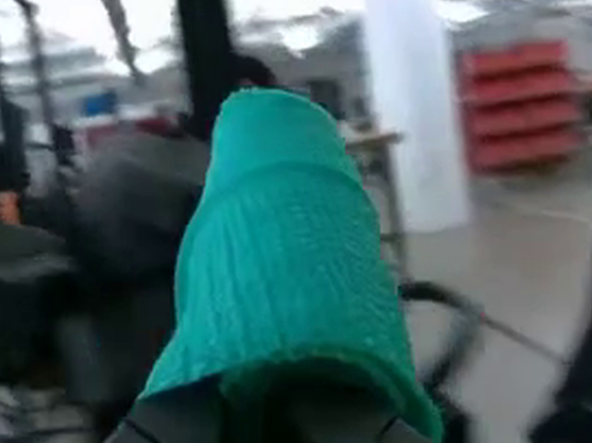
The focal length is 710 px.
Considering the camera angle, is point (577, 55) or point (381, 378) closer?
point (381, 378)

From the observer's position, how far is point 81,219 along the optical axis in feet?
0.860

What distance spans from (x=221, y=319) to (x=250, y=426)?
0.014 meters

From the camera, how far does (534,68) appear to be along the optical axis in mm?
5310

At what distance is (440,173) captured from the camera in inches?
197.00

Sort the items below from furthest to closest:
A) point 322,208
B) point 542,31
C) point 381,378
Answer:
point 542,31 > point 322,208 > point 381,378

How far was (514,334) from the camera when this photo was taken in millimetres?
3444

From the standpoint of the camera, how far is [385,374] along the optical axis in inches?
3.39

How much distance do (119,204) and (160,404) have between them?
0.185m

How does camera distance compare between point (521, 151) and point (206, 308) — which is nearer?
point (206, 308)

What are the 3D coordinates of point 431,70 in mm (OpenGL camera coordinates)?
(866, 991, -4905)

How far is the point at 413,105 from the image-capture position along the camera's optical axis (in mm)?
4897

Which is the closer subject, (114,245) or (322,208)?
(322,208)

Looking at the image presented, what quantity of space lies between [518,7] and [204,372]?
18.073 ft

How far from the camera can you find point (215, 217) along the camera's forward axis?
115mm

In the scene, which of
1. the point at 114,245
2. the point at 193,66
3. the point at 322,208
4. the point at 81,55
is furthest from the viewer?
the point at 81,55

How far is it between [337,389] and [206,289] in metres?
0.026

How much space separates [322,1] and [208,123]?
4566mm

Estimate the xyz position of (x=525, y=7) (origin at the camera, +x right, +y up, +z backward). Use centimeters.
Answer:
(153.4, 146.0, -518.7)

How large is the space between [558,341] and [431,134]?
2.054 metres

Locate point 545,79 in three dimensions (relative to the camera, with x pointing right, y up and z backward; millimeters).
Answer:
(1711, 992, -5337)

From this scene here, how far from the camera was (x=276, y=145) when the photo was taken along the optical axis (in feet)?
0.420

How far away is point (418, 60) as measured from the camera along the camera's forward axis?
487.6 centimetres
